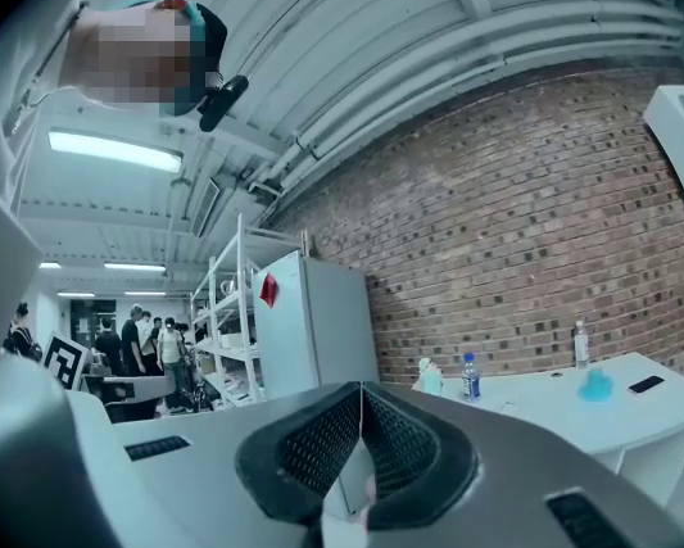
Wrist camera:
Is there a brick wall in view? Yes
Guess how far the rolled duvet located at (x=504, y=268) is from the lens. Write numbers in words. Rolled duvet not found
